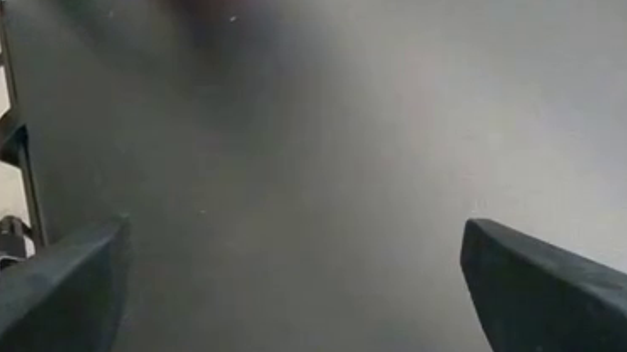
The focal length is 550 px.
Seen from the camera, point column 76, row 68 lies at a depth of 15.4 inches.
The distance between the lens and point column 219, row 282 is 11.3 inches.
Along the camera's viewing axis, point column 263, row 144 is 12.1 inches out.
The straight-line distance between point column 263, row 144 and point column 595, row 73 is 6.5 inches.
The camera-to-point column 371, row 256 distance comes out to 10.3 inches.
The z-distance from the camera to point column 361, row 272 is 10.3 inches.
